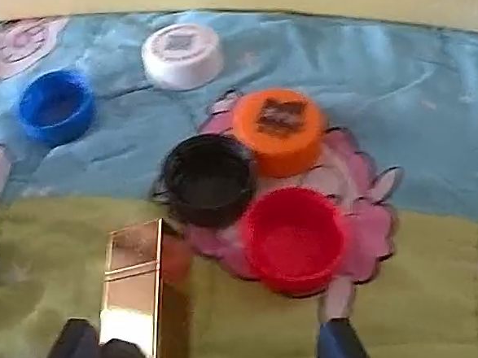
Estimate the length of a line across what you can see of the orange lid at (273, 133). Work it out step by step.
Physical size: about 2.9 cm
Opposite edges: (234, 133), (323, 133)
Apparent size = 323 - 234 = 89 px
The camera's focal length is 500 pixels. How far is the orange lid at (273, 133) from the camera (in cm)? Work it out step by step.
Distance from the camera = focal length * physical size / apparent size = 500 * 2.9 / 89 = 16.3 cm
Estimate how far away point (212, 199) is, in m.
0.156
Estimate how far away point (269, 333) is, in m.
0.136
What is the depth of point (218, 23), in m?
0.209
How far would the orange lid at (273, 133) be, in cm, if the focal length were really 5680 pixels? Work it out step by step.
Distance from the camera = focal length * physical size / apparent size = 5680 * 2.9 / 89 = 185.1 cm
